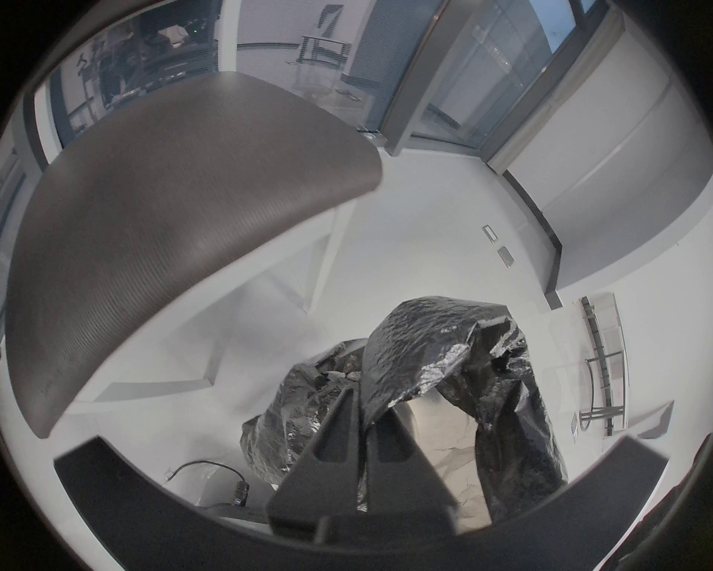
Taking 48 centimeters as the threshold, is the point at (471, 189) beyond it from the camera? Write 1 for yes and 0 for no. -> 1
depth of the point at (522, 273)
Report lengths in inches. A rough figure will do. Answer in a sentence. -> Measured from the camera, the point at (522, 273) is 39 inches away.
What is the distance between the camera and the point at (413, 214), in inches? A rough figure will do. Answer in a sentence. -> The z-distance from the camera to the point at (413, 214) is 32 inches.
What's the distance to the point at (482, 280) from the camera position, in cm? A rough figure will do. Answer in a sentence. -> The point at (482, 280) lies at roughly 81 centimeters from the camera.
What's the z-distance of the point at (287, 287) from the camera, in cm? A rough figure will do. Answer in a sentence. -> The range from the camera to the point at (287, 287) is 52 centimeters.
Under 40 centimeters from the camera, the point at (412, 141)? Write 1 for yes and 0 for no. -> 0
